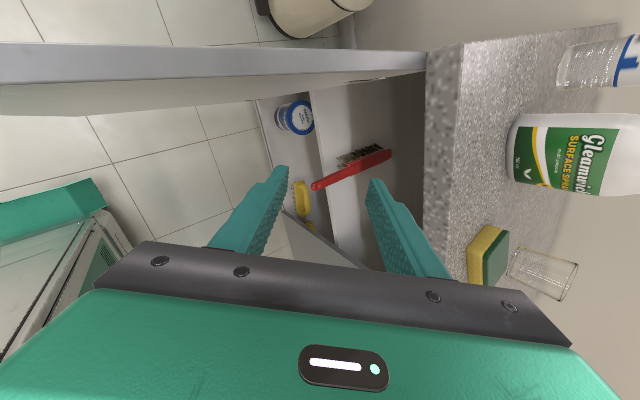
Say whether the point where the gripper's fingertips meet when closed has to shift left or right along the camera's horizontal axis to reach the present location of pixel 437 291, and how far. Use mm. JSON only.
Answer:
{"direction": "right", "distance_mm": 30}

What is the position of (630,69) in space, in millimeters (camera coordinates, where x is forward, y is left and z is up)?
(311, -406, 171)

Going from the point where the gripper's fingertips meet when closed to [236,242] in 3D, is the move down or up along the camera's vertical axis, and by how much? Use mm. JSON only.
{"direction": "down", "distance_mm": 31}

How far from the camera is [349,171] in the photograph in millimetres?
589

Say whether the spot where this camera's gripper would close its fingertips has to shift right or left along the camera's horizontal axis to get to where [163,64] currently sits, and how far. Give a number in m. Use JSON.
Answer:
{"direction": "left", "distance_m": 0.100}

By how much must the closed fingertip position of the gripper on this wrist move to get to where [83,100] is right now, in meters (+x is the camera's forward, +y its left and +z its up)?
(0.011, 0.224, 0.078)

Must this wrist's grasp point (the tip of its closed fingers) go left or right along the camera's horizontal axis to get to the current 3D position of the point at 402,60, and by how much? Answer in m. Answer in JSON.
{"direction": "right", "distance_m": 0.078}

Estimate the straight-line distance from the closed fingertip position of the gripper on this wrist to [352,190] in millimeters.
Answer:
509

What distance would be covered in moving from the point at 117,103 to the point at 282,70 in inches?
10.00

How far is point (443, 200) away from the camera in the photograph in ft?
1.00

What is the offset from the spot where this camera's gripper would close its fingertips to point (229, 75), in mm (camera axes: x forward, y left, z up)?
(-46, 69, 72)

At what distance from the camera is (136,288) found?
6.1 centimetres

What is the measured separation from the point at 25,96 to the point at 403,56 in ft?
0.99

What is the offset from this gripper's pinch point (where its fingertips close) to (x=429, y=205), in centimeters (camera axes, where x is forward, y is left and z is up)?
(11.7, -14.2, -2.1)

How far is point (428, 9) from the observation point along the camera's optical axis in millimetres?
760

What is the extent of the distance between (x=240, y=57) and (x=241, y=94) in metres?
0.24

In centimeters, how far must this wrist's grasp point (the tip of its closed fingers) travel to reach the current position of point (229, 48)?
12.1

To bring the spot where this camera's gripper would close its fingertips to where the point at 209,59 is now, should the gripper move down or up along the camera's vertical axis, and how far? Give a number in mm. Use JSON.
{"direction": "up", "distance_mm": 77}

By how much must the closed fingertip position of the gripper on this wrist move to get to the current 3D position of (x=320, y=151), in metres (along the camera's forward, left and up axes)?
(0.414, 0.006, 0.113)

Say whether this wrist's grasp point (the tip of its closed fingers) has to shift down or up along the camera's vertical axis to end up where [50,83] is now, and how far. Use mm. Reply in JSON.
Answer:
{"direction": "up", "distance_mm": 45}
